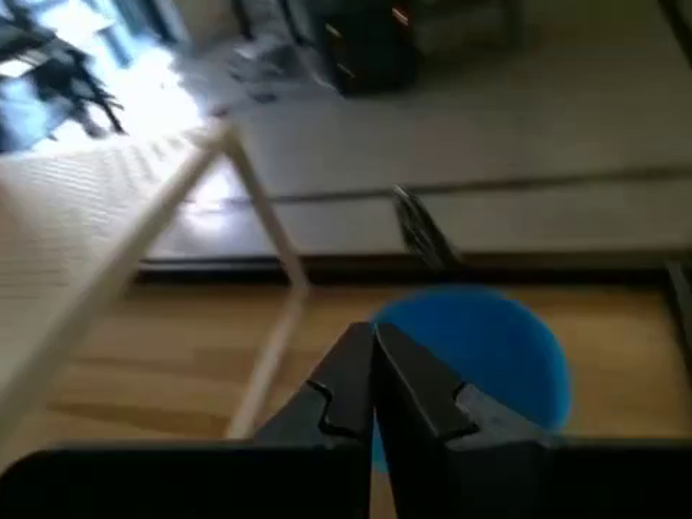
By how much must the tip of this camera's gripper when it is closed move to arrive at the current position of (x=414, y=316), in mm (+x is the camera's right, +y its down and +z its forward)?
(34, 16, 175)

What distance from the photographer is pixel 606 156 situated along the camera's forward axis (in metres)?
1.710

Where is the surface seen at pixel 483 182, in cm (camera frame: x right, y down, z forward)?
(52.1, -29.3, 179.5)

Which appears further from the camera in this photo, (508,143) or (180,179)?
(508,143)

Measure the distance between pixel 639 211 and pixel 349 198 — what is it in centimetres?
103.7

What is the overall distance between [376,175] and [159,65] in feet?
11.853

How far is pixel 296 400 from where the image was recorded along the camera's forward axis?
68 millimetres

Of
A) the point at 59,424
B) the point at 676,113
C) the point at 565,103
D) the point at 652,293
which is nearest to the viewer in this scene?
the point at 652,293

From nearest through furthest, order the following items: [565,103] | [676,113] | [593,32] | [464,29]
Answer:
[676,113] → [565,103] → [593,32] → [464,29]

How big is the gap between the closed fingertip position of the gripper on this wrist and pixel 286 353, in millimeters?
256

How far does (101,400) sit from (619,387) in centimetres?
37.2

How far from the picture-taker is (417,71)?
2.760m

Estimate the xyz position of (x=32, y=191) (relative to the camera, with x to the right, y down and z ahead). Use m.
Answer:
(-0.222, -0.048, 0.322)

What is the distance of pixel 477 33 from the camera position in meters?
2.865

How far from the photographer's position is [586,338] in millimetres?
290

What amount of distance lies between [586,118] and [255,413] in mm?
2022

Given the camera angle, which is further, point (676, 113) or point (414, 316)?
point (676, 113)

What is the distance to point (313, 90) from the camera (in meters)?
3.006

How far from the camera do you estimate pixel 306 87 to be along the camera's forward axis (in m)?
3.070

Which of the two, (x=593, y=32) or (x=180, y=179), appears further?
(x=593, y=32)

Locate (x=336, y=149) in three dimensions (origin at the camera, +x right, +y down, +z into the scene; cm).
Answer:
(-4.9, -54.8, 233.2)

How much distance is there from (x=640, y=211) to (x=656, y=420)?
145.2 centimetres

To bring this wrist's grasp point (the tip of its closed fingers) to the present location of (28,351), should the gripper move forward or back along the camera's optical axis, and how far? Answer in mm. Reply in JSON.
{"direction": "forward", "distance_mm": 77}

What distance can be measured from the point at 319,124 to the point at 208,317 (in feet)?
7.656

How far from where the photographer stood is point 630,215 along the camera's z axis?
1462 millimetres

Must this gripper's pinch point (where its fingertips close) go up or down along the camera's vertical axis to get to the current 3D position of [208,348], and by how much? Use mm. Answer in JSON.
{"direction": "down", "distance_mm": 55}

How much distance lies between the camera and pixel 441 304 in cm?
28.4
